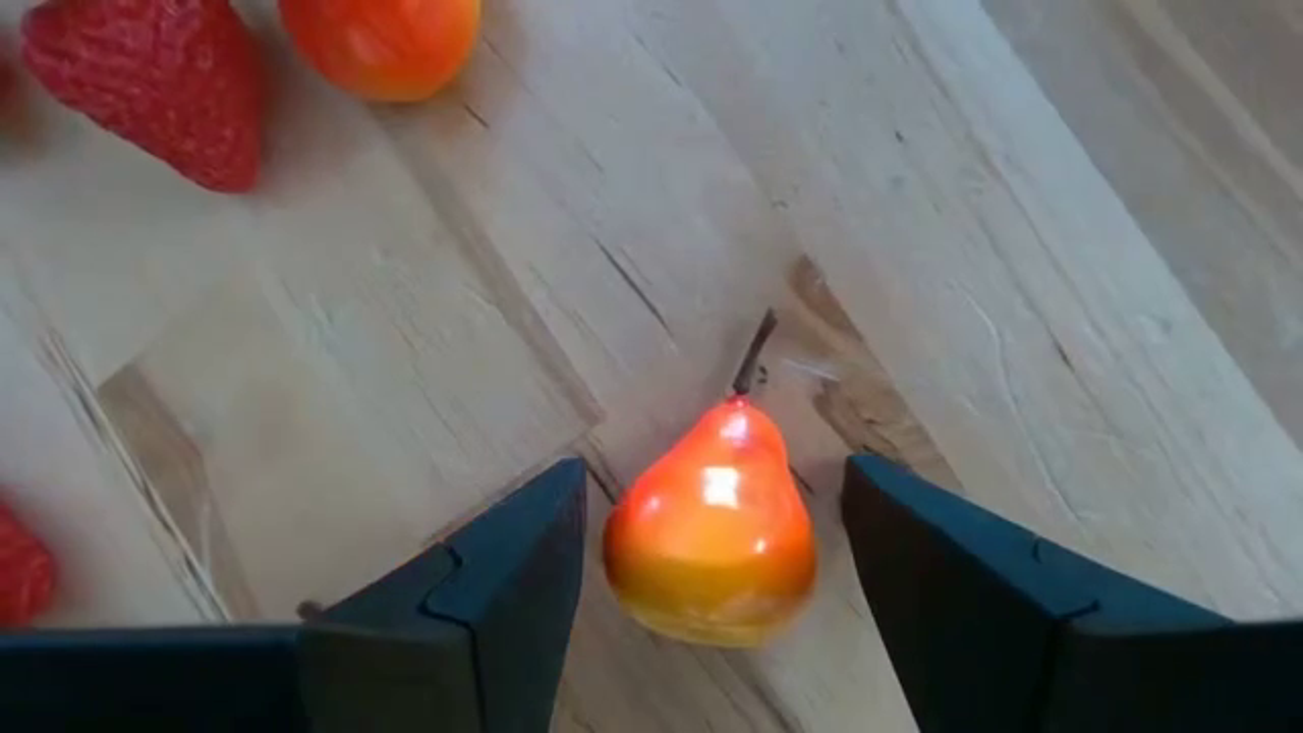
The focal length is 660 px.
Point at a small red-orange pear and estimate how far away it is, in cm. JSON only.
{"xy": [709, 548], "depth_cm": 9.4}
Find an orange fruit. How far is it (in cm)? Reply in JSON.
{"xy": [381, 37], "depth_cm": 9.9}
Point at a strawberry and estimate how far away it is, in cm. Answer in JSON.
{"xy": [151, 82], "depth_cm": 10.2}
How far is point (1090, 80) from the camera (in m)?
0.098
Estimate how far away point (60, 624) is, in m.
0.136
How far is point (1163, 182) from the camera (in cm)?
9.7
